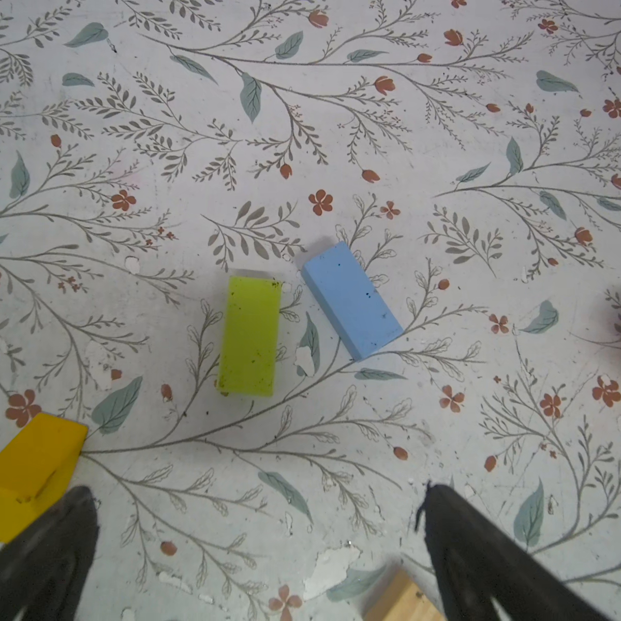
### If the yellow block at pixel (22, 482) and the green block at pixel (247, 369) swapped places, which one would move rightward in the picture, the yellow block at pixel (22, 482) or the green block at pixel (247, 369)? Return JSON.
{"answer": "the yellow block"}

### Which side of the yellow block at pixel (22, 482), right or left in the image, would need padding to protect it from a sideways knock against the blue block at pixel (357, 311)? Return JSON.
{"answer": "right"}

### If a waterline drawn on the image rose steadily from its bottom edge, which of the green block at pixel (247, 369) or the yellow block at pixel (22, 482) would it reach last? Return JSON.
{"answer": "the green block"}

### When pixel columns are numbered from the right, which object has the smaller column index, the green block at pixel (247, 369) or the blue block at pixel (357, 311)? Return JSON.
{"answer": "the blue block"}

### If this photo were flipped upside down, would the yellow block at pixel (22, 482) appear below the green block at pixel (247, 369)? Return JSON.
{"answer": "no"}

